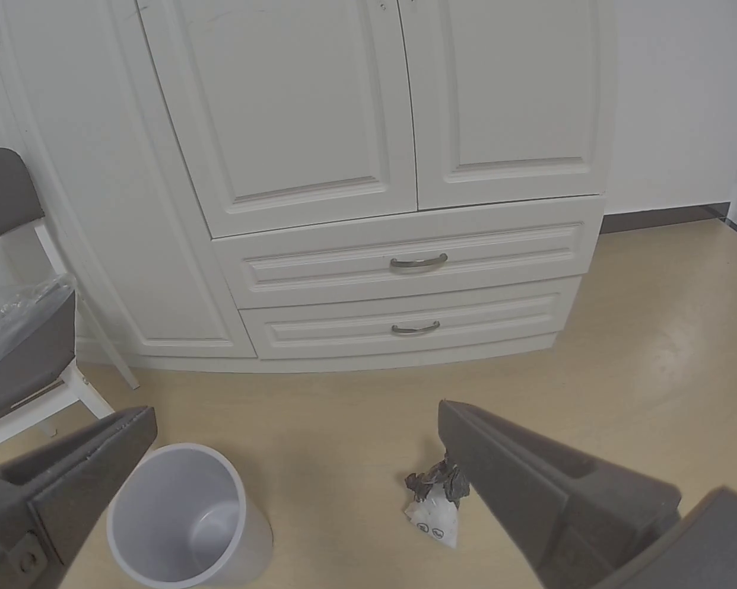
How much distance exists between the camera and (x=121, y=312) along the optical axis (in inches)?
26.00

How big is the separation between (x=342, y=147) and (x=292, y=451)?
64.1 centimetres

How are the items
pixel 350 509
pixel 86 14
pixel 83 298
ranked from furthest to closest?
pixel 83 298 → pixel 350 509 → pixel 86 14

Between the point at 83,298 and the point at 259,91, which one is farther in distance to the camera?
the point at 83,298

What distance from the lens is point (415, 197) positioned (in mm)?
531

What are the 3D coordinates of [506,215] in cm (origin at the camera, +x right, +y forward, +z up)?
(26.0, 55.7, 13.8)

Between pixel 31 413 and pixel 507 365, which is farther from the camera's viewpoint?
pixel 507 365

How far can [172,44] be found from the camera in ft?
1.039

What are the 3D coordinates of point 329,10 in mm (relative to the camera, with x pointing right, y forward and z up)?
(-33, 330, 400)

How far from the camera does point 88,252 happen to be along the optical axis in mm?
534

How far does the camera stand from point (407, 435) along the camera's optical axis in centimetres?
68.9

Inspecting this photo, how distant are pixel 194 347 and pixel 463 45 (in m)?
0.892

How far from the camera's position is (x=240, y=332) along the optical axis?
71.5 cm

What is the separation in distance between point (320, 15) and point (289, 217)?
1.112ft

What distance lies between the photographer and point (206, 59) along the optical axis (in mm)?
344

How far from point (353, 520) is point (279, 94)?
0.771 metres

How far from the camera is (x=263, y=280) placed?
0.614 meters

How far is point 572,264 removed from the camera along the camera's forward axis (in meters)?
0.645

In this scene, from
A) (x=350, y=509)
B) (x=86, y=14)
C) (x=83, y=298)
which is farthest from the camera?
(x=83, y=298)

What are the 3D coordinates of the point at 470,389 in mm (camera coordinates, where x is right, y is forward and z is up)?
(259, 771, -235)

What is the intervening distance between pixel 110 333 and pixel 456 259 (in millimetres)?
959

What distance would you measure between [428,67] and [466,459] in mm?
497

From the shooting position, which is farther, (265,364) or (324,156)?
(265,364)
